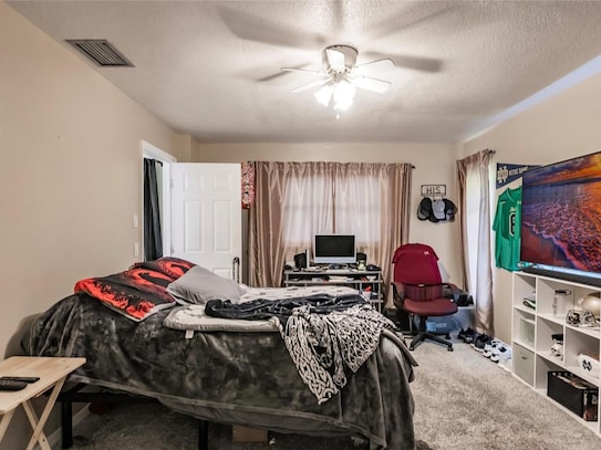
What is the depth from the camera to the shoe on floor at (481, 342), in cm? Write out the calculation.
Edge pixels: (487, 334), (475, 350)
Real size parallel to the image plane ≈ 21.0 cm
Size in the image = √((487 − 475)² + (350 − 334)²) = 20 px
Focal length ≈ 350 px
Distance = focal length × real size / size in the image = 350 × 21.0 / 20 = 367.5 cm
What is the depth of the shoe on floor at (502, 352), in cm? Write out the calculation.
Edge pixels: (500, 341), (500, 363)
Real size parallel to the image plane ≈ 22.9 cm
Size in the image = 363 − 341 = 22 px
Distance = focal length × real size / size in the image = 350 × 22.9 / 22 = 364.3 cm
